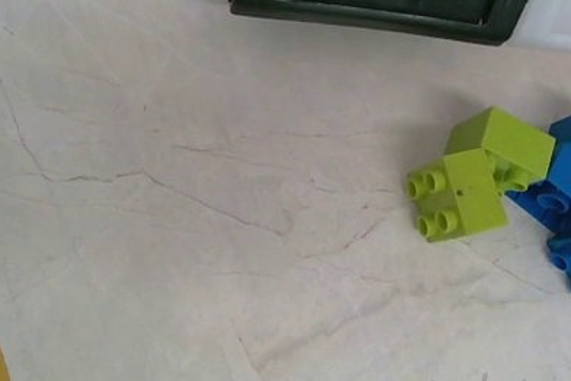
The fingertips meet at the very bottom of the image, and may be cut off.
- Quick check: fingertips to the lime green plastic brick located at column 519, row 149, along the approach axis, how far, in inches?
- 5.4 inches
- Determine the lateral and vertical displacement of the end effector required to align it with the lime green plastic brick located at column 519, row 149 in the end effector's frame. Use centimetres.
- Right by 9.3 centimetres, then down by 2.7 centimetres
